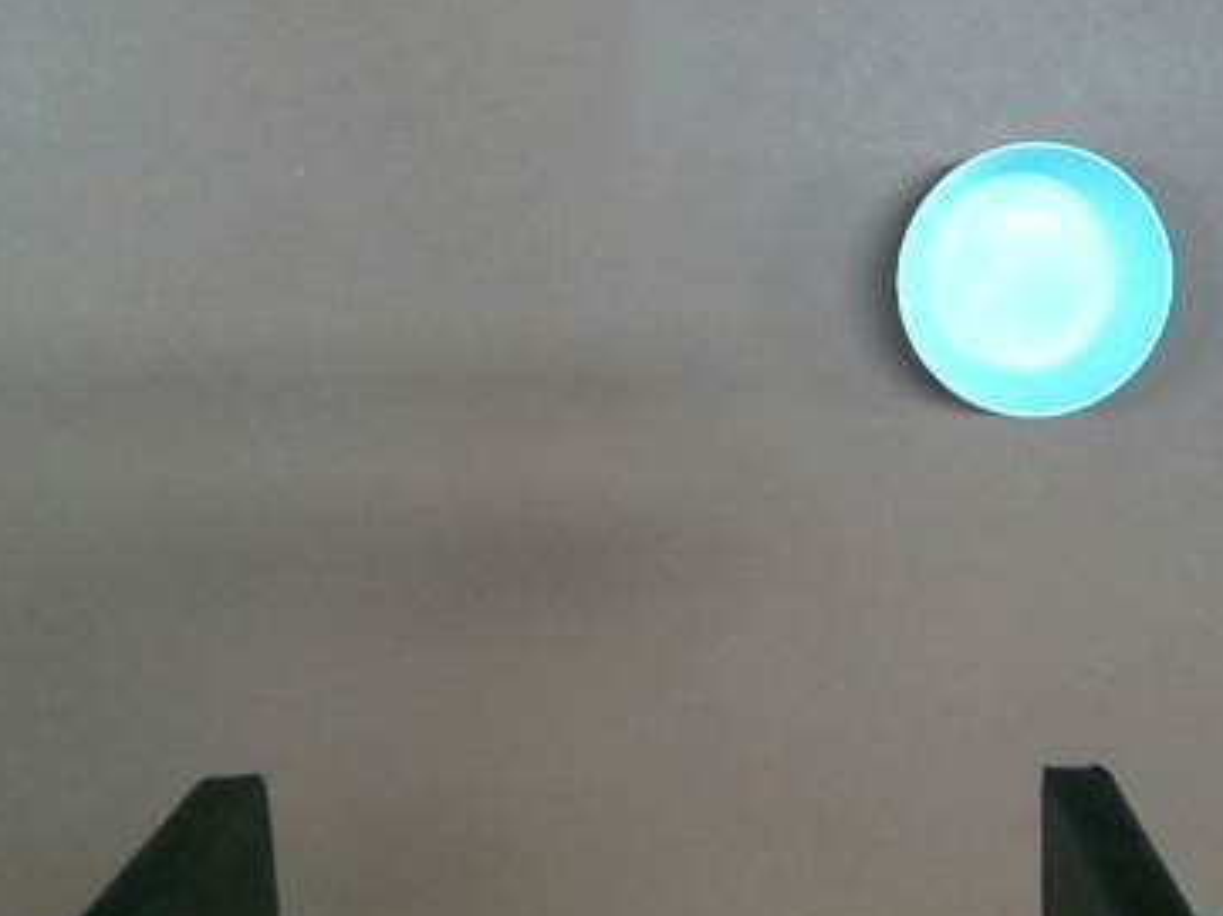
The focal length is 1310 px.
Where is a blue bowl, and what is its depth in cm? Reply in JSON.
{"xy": [1032, 278], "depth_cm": 61.0}
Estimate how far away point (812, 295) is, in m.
0.617
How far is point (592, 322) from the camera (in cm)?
62.2
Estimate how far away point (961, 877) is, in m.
0.642
